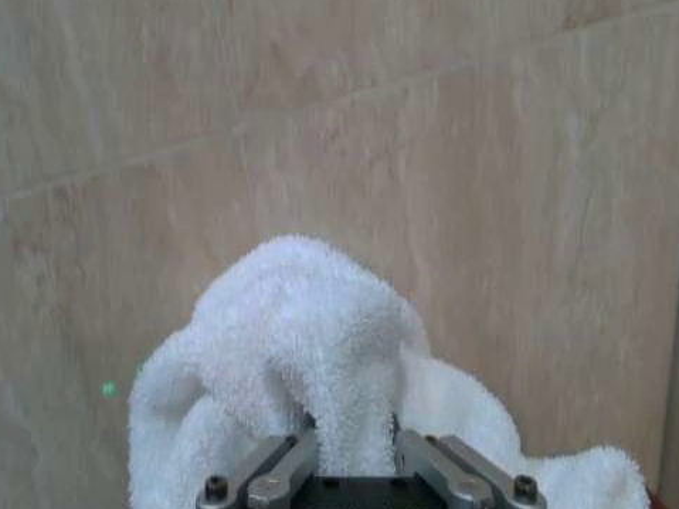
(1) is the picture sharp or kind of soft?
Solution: it's a bit soft and grainy, with dim, flat lighting.
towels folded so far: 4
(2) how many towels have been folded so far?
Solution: 4 towels
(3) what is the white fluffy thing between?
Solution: the gripper's fingers
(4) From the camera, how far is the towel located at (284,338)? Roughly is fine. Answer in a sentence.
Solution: The towel located at (284,338) is at a depth of 7 in.
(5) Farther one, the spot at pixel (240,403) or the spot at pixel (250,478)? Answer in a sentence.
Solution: Between the spot at pixel (240,403) and the spot at pixel (250,478), the more distant from the lens is the spot at pixel (240,403).
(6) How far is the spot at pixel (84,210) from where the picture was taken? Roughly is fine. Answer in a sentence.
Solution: The spot at pixel (84,210) lies at roughly 8 in from the camera.
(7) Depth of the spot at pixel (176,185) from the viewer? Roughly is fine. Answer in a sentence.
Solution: Looking through the camera, the spot at pixel (176,185) is about 8 in away.
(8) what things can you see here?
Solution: a white towel, gripper fingers, a beige tiled surface, small green light spots
